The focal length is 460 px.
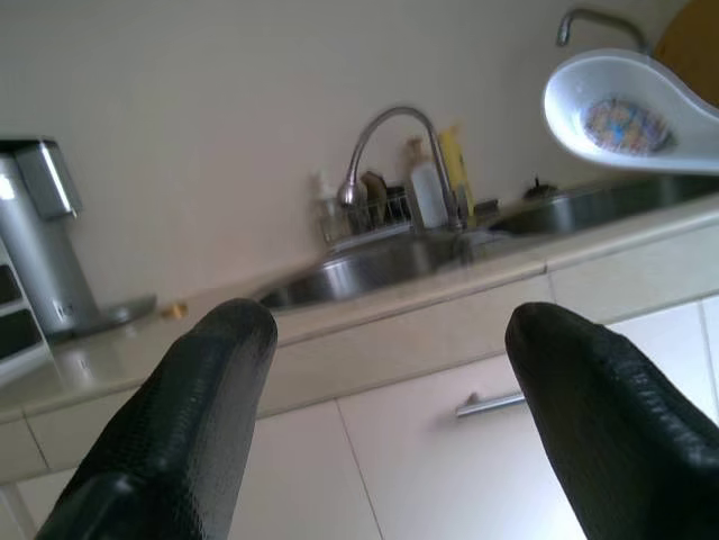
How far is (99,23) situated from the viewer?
37.12 inches

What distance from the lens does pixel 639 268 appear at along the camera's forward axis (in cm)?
45.6

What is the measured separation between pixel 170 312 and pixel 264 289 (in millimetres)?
185

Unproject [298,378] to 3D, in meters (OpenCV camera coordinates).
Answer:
(-0.069, 0.118, 0.488)

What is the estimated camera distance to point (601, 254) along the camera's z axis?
457mm

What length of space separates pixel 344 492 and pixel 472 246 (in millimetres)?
390

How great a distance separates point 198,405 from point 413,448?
0.482m

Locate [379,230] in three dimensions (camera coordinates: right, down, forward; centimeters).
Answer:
(3.4, -7.9, 95.9)

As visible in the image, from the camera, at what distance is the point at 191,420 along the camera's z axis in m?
0.060

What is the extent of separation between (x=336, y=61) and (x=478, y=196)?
1.372 ft

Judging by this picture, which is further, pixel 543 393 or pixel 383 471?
pixel 383 471

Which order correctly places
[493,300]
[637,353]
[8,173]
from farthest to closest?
1. [8,173]
2. [493,300]
3. [637,353]

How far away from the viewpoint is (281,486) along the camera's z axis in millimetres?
518

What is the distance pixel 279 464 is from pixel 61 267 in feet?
2.370

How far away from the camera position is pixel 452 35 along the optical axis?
943mm

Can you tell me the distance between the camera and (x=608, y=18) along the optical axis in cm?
84.8

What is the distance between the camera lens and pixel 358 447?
50.5cm

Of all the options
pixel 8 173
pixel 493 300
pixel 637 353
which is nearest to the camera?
pixel 637 353

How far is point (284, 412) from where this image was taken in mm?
498

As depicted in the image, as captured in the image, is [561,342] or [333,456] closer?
[561,342]

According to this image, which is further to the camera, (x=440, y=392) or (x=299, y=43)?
(x=299, y=43)

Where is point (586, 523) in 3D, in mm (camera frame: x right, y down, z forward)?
(36, 41, 73)

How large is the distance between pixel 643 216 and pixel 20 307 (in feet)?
3.293
